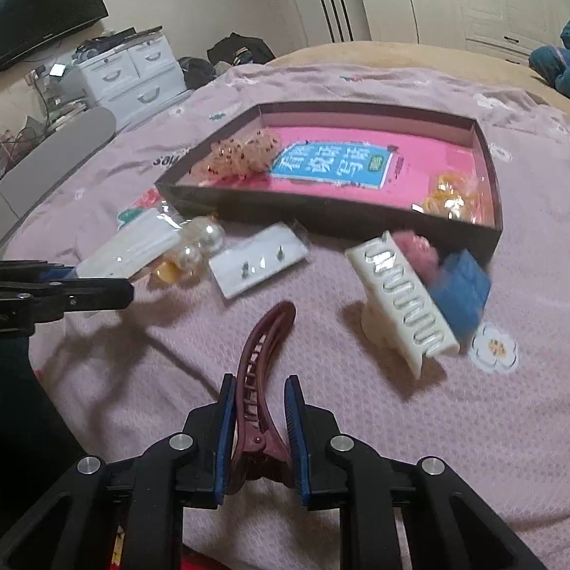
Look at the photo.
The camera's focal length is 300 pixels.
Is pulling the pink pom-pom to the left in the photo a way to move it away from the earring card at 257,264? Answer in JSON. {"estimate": "no"}
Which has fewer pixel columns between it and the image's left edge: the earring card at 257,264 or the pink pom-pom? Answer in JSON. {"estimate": "the earring card"}
